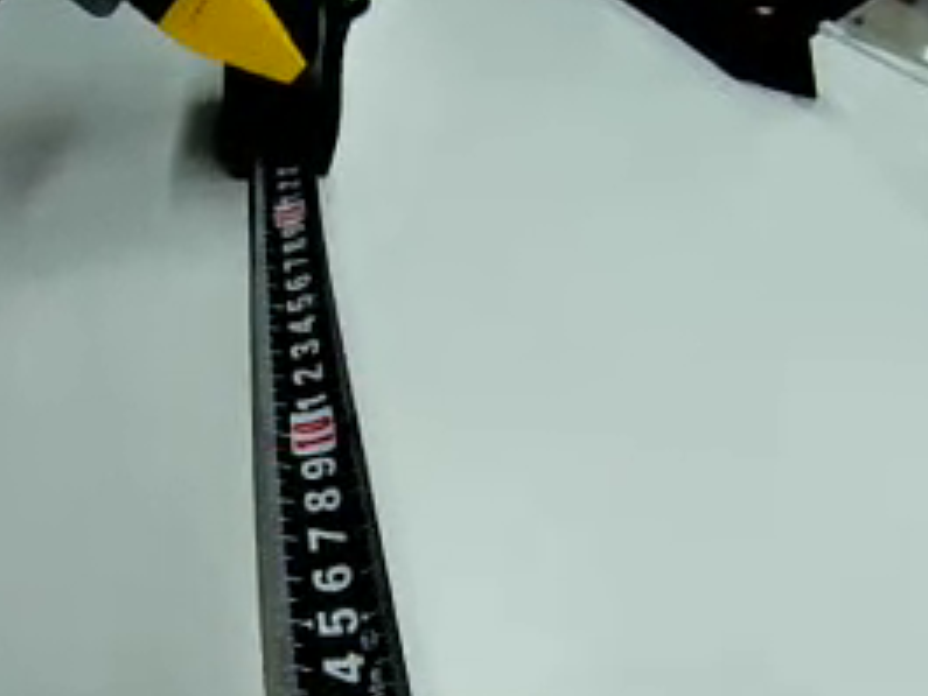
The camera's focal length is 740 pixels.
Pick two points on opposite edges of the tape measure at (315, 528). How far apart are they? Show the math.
Real size ~ 2.5 cm
Endpoints: (259, 539), (373, 517)
Size in pixels = sqrt((373 - 259)**2 + (539 - 517)**2) = 116 px
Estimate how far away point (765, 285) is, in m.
0.25
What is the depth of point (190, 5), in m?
0.17
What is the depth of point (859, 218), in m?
0.31
